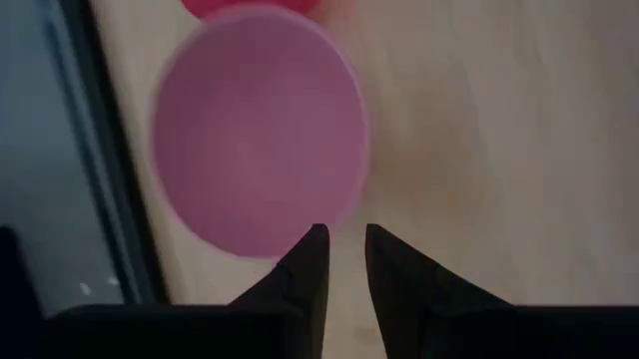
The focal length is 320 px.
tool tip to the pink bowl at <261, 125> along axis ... 15.6 centimetres.
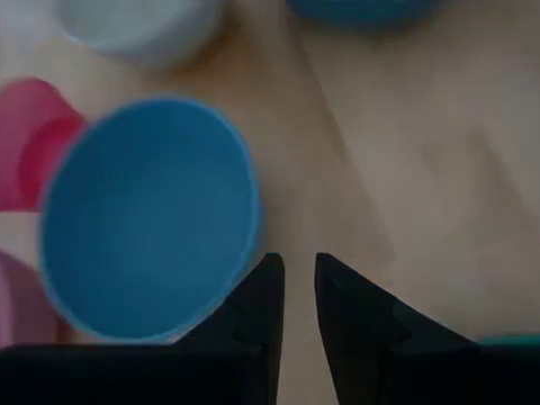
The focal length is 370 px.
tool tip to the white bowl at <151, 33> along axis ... 18.0 centimetres.
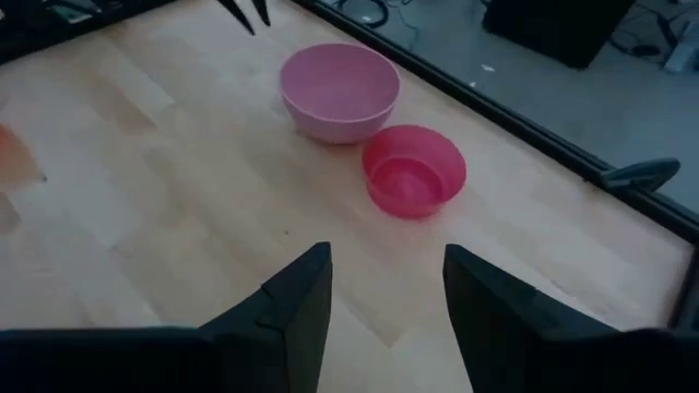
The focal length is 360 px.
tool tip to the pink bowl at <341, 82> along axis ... 42.0 centimetres.
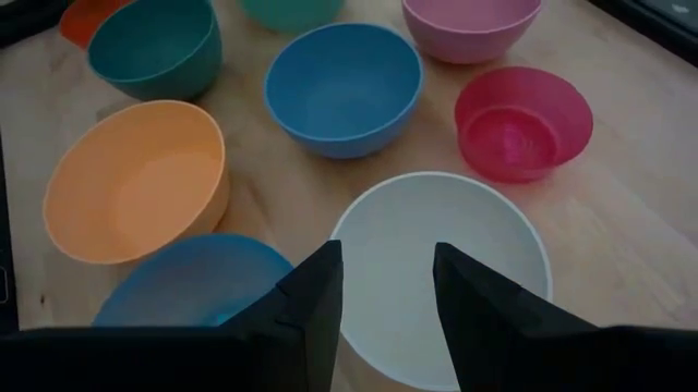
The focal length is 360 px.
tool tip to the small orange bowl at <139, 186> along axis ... 27.1 centimetres.
